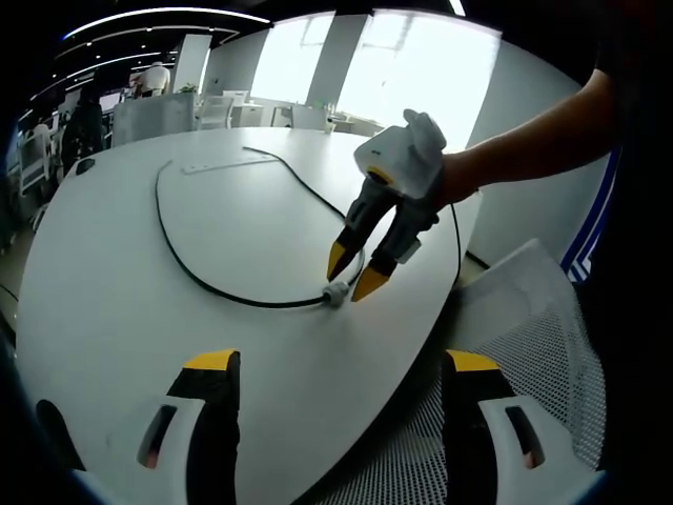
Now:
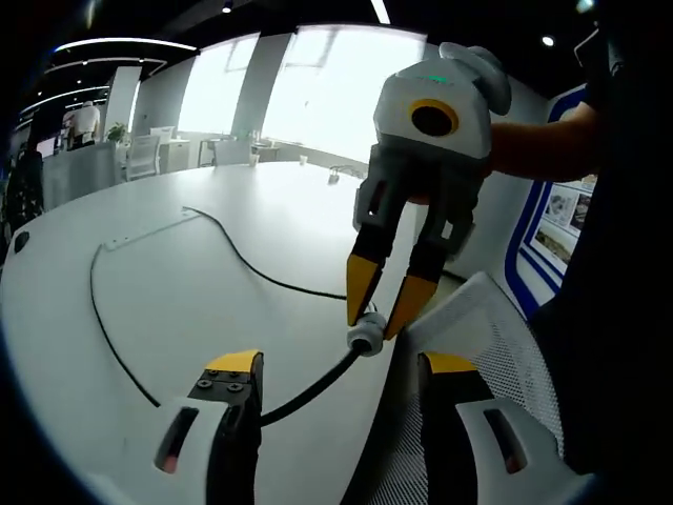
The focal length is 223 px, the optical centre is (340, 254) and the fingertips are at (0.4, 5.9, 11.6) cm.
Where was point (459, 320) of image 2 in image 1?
[508, 283]
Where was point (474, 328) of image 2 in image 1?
[525, 294]
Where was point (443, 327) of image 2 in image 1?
[494, 287]
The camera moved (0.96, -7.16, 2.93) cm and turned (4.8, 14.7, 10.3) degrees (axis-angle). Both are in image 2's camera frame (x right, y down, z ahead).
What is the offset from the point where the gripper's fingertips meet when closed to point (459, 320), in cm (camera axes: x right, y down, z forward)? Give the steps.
Match in image 1: (508, 283)
Lens distortion: too large to triangulate
Estimated depth ~ 28.8 cm
Right of the camera ~ 17.7 cm
Down from the camera ~ 9.8 cm
Offset = (right, down, depth) - fingertips = (17.7, 9.8, 28.8) - (0.4, 5.9, 11.6) = (17.3, 3.9, 17.2) cm
Would closing now pinch that exact spot? no
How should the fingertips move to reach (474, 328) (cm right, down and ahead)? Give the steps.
Match in image 1: (525, 294)
Lens distortion: too large to triangulate
Estimated depth ~ 25.1 cm
Right of the camera ~ 18.3 cm
Down from the camera ~ 10.1 cm
Offset = (right, down, depth) - fingertips = (18.3, 10.1, 25.1) - (0.4, 5.9, 11.6) = (17.9, 4.2, 13.5) cm
Would closing now pinch that exact spot? no
